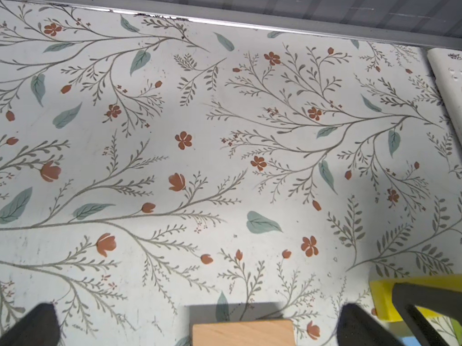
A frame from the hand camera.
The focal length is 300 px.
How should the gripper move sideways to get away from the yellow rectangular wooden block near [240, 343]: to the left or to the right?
left

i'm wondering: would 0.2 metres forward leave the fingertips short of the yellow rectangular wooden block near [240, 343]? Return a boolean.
False

